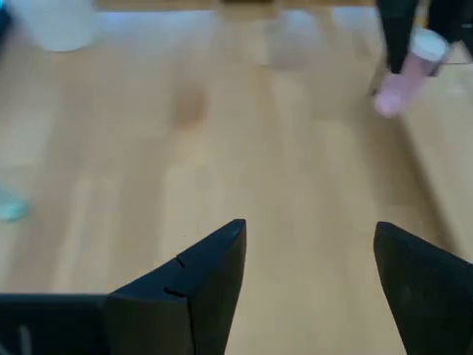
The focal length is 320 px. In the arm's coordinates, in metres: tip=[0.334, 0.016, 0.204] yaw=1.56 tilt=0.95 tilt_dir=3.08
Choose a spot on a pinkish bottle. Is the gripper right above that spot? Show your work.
Pinkish bottle: at (401, 85)
Where the gripper would land: (280, 337)
Error right in the image ~ 0.078 m
Error up in the image ~ 0.139 m
Image right, in the arm's axes = (cos(yaw), sin(yaw)) = (cos(1.56), sin(1.56)) = (0.011, 1.000)
Image up, in the arm's axes = (-sin(yaw), cos(yaw)) = (-1.000, 0.011)
Move = error right * image right + error up * image up = 0.078 * (0.011, 1.000) + 0.139 * (-1.000, 0.011) = (-0.138, 0.080) m
New position = tip + move = (0.334, 0.016) + (-0.138, 0.080) = (0.196, 0.096) m
Distance to move = sqrt((-0.138)**2 + 0.080**2) = 0.160 m
Lined up (within 0.02 m)? 0.160 >= 0.02, so no
